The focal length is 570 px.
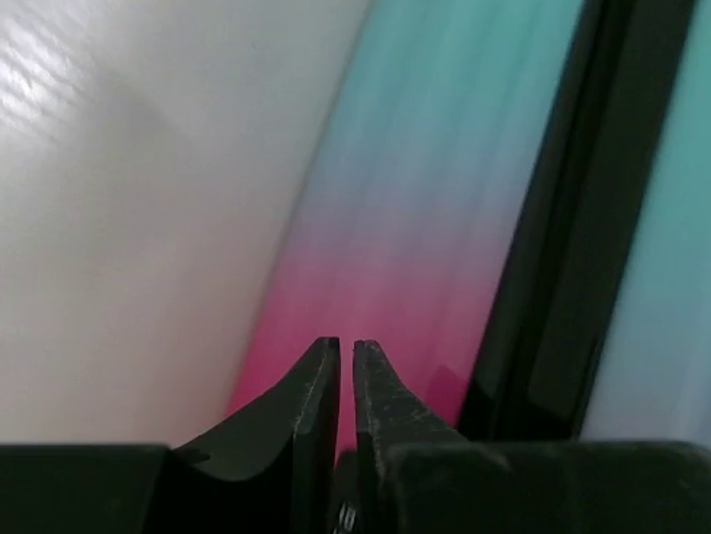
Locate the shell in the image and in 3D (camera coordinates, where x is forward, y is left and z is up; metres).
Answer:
[421,221], at (0.189, -0.022, 0.015)

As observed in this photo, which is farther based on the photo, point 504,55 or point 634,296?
point 504,55

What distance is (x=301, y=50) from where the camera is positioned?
214 mm

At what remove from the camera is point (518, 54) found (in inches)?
7.17

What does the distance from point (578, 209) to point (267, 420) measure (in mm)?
106

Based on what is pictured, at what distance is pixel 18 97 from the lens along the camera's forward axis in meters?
0.147

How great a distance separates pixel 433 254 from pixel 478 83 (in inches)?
2.36

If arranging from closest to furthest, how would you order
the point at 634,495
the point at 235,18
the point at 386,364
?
the point at 634,495
the point at 386,364
the point at 235,18

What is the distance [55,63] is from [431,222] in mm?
116

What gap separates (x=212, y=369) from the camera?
205 mm

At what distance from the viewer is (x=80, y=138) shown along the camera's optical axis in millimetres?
160

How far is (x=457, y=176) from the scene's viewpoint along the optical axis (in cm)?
18.5

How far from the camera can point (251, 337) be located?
0.708 ft

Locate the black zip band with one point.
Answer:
(581, 221)

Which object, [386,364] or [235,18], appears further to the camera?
[235,18]

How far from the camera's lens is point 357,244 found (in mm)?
201

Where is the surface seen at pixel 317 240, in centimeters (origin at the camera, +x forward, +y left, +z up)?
(21.3, 1.4, 1.0)

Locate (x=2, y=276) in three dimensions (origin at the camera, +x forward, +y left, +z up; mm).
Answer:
(150, 93, -3)

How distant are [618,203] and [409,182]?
0.070 metres
